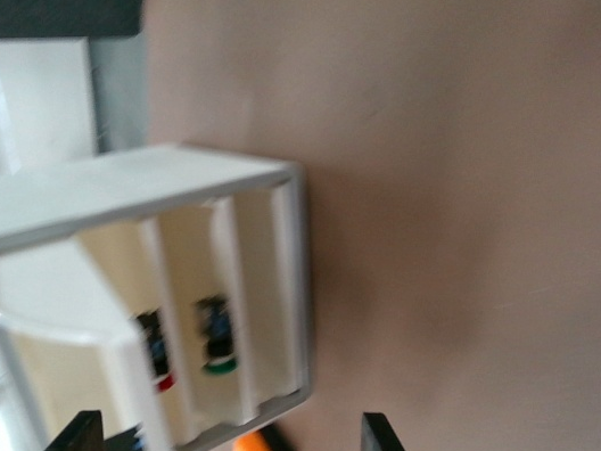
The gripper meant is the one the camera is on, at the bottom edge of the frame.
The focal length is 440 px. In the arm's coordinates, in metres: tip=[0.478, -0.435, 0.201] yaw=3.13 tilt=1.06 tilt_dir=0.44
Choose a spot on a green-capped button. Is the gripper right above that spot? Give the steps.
Green-capped button: at (217, 335)
Going straight down, the gripper lands at: (538, 284)
Error right in the picture: about -0.231 m
Error up in the picture: about -0.137 m
Picture right, in the arm's axes = (cos(yaw), sin(yaw)) = (cos(3.13), sin(3.13)) = (-1.000, 0.012)
Picture up, in the arm's axes = (-sin(yaw), cos(yaw)) = (-0.012, -1.000)
Move = error right * picture right + error up * picture up = -0.231 * (-1.000, 0.012) + (-0.137) * (-0.012, -1.000) = (0.233, 0.134) m
Target = tip + move = (0.478, -0.435) + (0.233, 0.134) = (0.711, -0.301) m
Distance to move = sqrt(0.233^2 + 0.134^2) = 0.269 m
Lined up (within 0.02 m)? 0.269 >= 0.02, so no
